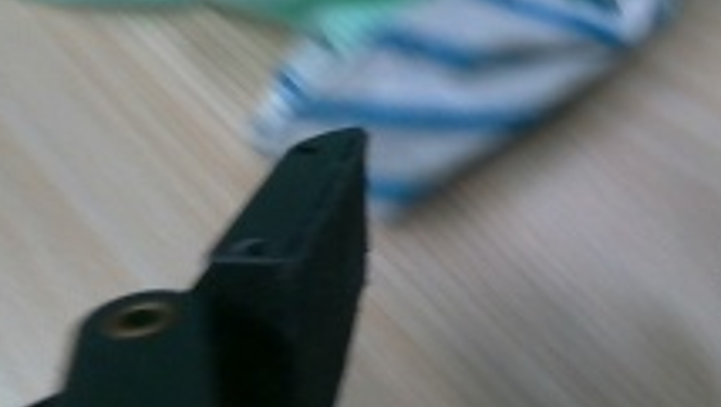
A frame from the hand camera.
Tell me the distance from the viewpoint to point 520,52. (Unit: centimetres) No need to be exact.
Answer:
about 13 centimetres
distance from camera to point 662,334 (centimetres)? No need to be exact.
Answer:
about 12 centimetres
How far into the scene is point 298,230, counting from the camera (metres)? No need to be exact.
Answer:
about 0.07 metres
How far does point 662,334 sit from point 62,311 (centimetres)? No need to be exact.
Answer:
about 11 centimetres
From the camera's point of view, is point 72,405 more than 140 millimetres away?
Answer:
no
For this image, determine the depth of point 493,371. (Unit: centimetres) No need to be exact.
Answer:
about 12 centimetres
